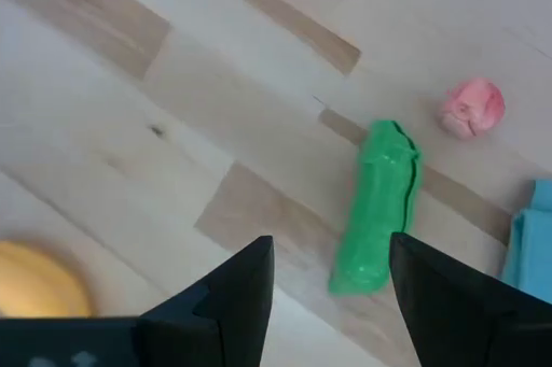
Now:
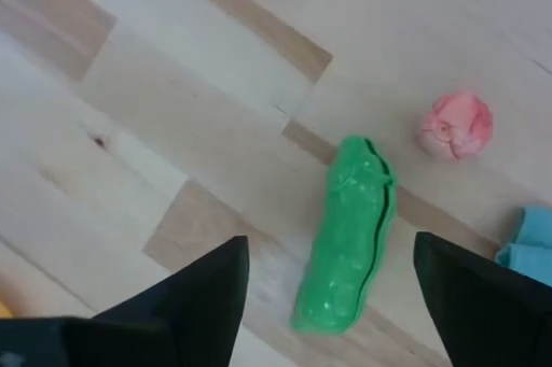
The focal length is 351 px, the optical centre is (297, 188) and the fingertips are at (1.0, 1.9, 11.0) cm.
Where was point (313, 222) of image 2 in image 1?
[347, 195]
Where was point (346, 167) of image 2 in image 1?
[376, 146]
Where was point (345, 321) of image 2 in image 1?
[378, 280]
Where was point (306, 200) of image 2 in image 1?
[340, 178]
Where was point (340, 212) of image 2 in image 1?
[372, 184]
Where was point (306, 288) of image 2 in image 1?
[342, 254]
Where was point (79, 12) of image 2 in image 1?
[139, 20]
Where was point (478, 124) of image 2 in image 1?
[491, 105]
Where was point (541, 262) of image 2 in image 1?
[551, 224]
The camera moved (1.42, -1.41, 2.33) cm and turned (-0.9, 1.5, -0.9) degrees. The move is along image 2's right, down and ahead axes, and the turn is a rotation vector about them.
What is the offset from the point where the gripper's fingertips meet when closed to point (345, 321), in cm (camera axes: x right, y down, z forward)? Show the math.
Same point in image 1: (378, 280)
Lens distortion: small
Corrected for the turn = (378, 280) rotated by (0.9, -1.5, 0.9) degrees = (367, 275)
Parallax in y = 275 − 321 = -46 px
Pixels from centre = 275 − 188 = 87 px
Depth = (focal length × move down − pixels from centre × move ahead) / parallax = (351 × (-1.41) − 87 × 2.33) / (-46) = (-494.91 − 202.71) / (-46) = -697.62 / (-46) = 15.2 cm
Right of the camera = (x − centre x) × depth / focal length = (345 − 297) × 15.2 / 351 = 2.1 cm
Down from the camera = (y − centre y) × depth / focal length = (321 − 188) × 15.2 / 351 = 5.8 cm
From the fingertips = (right, down, depth) − fingertips = (2.1, 5.8, 15.2) − (1.0, 1.9, 11.0) = (1.1, 3.9, 4.2) cm
Would the fingertips close on that exact spot? no
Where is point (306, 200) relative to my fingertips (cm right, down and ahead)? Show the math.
Same point in image 1: (340, 178)
Lens distortion: small
Corrected for the turn = (340, 178) rotated by (0.9, -1.5, 0.9) degrees = (331, 173)
Parallax in y = 173 − 200 = -27 px
Pixels from centre = 173 − 188 = -15 px
Depth = (focal length × move down − pixels from centre × move ahead) / parallax = (351 × (-1.41) − (-15) × 2.33) / (-27) = (-494.91 − (-34.95)) / (-27) = -459.96 / (-27) = 17.0 cm
Right of the camera = (x − centre x) × depth / focal length = (306 − 297) × 17.0 / 351 = 0.4 cm
Down from the camera = (y − centre y) × depth / focal length = (200 − 188) × 17.0 / 351 = 0.6 cm
From the fingertips = (right, down, depth) − fingertips = (0.4, 0.6, 17.0) − (1.0, 1.9, 11.0) = (-0.6, -1.3, 6.0) cm
Would the fingertips close on that exact spot? no
